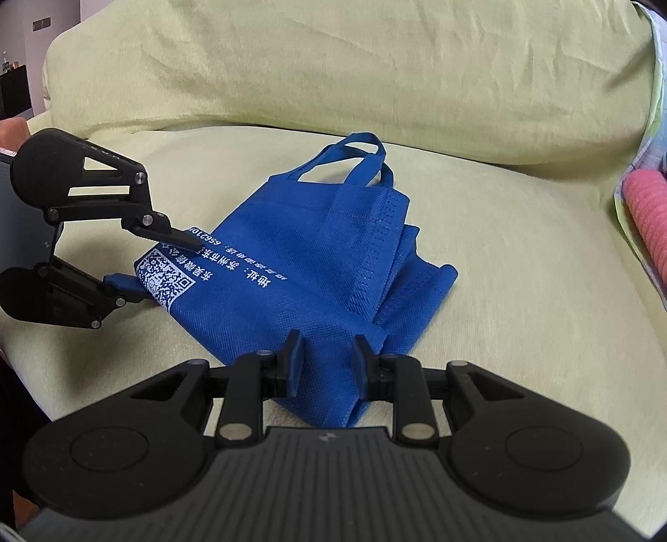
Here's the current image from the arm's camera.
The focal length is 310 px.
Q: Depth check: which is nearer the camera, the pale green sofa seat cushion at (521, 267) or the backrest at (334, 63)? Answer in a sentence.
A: The closer one is the pale green sofa seat cushion.
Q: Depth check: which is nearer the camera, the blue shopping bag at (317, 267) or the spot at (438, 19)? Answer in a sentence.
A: The closer one is the blue shopping bag at (317, 267).
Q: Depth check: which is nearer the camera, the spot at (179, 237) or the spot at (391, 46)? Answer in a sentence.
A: The closer one is the spot at (179, 237).
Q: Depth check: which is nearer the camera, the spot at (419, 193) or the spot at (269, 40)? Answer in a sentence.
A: The closer one is the spot at (419, 193).
